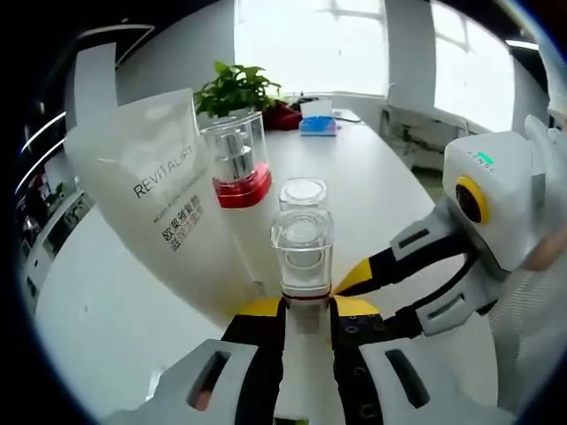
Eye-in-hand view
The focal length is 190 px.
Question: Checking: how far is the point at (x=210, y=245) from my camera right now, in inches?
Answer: about 2.9 inches

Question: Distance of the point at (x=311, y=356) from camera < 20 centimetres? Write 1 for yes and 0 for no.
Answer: 1

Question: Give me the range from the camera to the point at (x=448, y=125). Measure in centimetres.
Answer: about 147.2 centimetres

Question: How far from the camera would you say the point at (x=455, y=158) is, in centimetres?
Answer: about 6.7 centimetres

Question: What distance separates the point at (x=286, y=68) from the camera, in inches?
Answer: about 61.2 inches

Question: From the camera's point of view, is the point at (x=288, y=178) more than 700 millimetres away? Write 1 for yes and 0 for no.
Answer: 0

